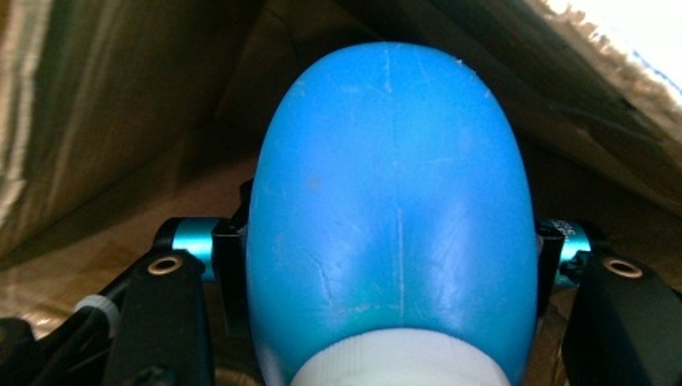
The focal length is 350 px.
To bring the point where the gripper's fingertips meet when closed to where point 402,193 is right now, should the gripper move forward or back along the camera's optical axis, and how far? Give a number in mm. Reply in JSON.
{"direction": "back", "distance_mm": 49}

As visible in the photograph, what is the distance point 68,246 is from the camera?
0.278ft

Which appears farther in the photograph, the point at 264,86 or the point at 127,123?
the point at 264,86

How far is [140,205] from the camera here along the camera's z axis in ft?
0.370

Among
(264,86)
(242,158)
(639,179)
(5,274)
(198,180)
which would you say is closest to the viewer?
(5,274)

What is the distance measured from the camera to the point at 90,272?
0.084 m

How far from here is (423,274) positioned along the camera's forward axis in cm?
6.1

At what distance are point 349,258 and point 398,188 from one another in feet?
0.050

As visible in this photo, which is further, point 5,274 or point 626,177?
point 626,177

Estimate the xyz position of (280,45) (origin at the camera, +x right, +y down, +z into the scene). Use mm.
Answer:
(-36, -87, 205)

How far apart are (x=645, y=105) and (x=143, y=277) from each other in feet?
0.298

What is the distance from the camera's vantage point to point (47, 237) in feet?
0.272

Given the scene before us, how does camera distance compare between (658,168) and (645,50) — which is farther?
(658,168)

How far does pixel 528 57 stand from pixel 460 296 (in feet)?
0.158

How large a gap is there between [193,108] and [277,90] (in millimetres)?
65

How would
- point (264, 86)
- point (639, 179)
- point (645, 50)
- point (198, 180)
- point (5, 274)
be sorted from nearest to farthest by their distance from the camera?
point (645, 50) < point (5, 274) < point (639, 179) < point (198, 180) < point (264, 86)

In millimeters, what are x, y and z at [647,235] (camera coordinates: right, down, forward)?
(100, 14, 113)

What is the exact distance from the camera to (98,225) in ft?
0.314

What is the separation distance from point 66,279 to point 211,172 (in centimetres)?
8.3

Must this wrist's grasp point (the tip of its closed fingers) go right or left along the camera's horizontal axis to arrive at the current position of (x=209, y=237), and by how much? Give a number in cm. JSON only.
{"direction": "left", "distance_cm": 4.0}

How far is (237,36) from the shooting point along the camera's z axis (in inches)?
6.94

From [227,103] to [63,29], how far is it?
0.542 feet

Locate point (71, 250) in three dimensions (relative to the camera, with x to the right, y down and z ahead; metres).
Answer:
(-0.066, 0.014, 0.085)

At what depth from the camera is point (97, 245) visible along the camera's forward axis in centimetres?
9.1

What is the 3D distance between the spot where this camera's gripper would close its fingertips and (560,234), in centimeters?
5.3

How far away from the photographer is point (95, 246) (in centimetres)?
9.0

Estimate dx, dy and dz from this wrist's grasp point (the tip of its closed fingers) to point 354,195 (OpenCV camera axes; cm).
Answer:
(-0.7, -0.7, -4.9)
